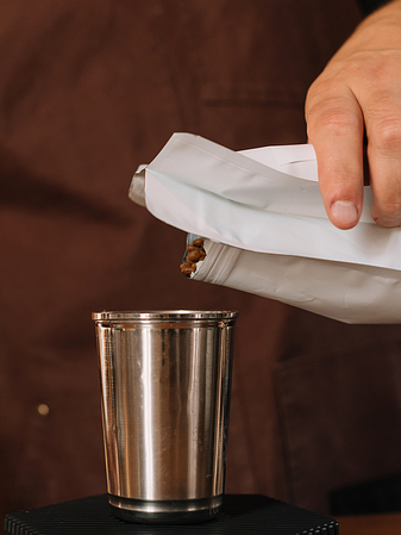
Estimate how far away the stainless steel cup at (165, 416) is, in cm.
42.5
